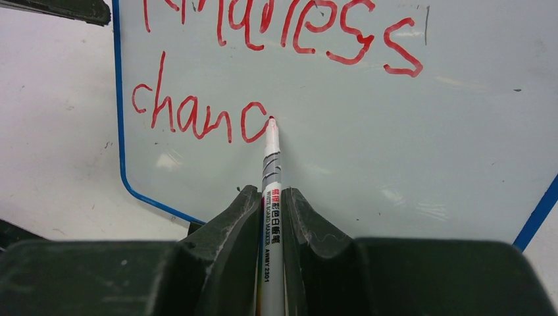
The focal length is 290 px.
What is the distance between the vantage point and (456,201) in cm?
16.4

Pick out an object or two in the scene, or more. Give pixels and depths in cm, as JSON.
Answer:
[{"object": "white marker", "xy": [272, 172], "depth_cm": 14.7}, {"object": "whiteboard", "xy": [408, 164], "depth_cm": 16.8}]

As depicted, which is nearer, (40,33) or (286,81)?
(286,81)

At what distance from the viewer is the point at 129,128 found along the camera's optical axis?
0.793 feet

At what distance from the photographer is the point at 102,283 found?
0.029 metres

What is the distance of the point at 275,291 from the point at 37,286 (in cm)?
8.2

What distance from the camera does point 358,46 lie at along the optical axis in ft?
0.517

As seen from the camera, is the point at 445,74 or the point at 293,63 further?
the point at 293,63

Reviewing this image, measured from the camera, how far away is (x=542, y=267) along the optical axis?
233 millimetres

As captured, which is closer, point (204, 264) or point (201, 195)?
point (204, 264)

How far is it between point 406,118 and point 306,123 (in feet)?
0.192

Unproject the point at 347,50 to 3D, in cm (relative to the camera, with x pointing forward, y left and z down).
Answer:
(16.1, -4.0, -6.0)

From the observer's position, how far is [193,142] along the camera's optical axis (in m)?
0.222

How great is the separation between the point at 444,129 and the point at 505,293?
0.147m

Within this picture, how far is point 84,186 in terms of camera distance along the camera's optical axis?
0.301 metres

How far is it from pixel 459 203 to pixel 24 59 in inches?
21.63

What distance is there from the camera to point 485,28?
13.5cm

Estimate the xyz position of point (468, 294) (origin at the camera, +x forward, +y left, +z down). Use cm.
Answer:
(2.9, -1.9, 1.4)
